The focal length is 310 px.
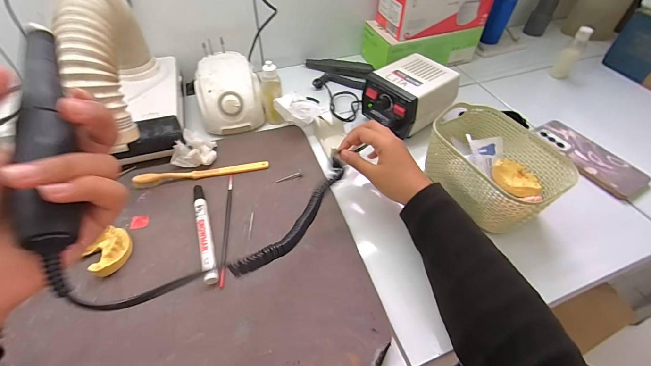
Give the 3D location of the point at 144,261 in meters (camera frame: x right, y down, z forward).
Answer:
(-0.219, 0.095, 0.377)

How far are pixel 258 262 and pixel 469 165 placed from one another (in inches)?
10.81

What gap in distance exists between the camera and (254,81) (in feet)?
1.695

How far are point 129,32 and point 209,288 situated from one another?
14.51 inches

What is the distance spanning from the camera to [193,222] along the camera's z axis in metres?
0.403

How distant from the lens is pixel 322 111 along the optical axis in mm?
528

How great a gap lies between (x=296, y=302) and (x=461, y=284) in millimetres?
172

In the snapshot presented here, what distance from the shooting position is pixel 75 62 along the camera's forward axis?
315mm

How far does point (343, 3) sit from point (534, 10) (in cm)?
49.0

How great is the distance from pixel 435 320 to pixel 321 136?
0.313m

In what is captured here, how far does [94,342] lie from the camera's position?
1.026 feet

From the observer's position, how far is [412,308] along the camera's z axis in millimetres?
344

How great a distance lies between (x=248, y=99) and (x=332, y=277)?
1.015 feet

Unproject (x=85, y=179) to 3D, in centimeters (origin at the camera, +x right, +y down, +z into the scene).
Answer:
(-12.3, -0.2, 15.9)

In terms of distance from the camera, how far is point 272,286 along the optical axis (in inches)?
13.89

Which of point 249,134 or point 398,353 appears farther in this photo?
point 249,134

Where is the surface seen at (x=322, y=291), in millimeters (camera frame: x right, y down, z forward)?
(-3, 123, 352)

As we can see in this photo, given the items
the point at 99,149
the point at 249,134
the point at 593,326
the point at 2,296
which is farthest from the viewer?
the point at 593,326

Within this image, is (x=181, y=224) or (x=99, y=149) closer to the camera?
(x=99, y=149)

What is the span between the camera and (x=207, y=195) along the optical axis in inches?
16.91

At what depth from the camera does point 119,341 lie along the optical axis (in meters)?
0.315

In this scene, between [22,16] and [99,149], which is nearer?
[99,149]

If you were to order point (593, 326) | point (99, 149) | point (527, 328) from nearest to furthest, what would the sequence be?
point (99, 149) < point (527, 328) < point (593, 326)
